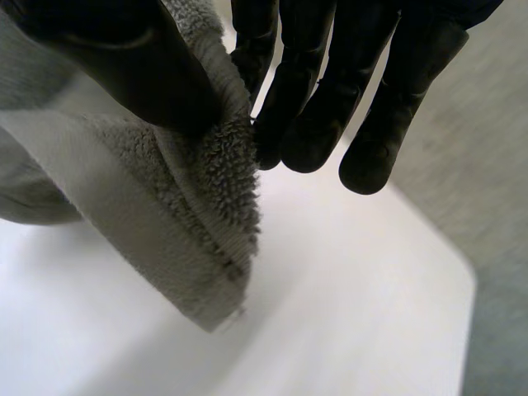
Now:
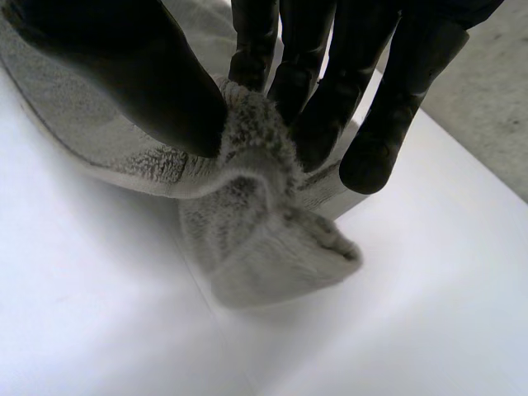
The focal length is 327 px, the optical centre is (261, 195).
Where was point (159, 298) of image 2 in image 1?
[14, 250]
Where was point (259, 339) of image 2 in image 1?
[108, 269]
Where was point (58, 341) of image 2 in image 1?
out of view
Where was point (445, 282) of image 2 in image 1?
[271, 212]
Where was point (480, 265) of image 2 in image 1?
[303, 197]
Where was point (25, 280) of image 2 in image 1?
out of view
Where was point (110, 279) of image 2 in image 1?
out of view
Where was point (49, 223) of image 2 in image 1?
out of view
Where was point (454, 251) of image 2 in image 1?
[284, 188]
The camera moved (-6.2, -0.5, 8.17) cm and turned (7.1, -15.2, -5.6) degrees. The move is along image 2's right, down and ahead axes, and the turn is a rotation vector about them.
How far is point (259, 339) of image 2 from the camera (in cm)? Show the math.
In image 1: (108, 269)
Lens distortion: small
Without the rotation = (108, 269) rotated by (-7.1, 15.2, 5.6) degrees = (193, 294)
Parallax in x = 193 - 259 = -66 px
Pixels from centre = 193 - 261 = -68 px
Depth = (focal length * move right - pixels from centre * move ahead) / parallax = (327 * (-6.2) - (-68) * 8.17) / (-66) = (-2027.4 - (-555.56)) / (-66) = -1471.84 / (-66) = 22.3 cm
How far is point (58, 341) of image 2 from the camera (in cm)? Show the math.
In image 1: out of view, so can't triangulate
Depth by eye ~ 17.9 cm
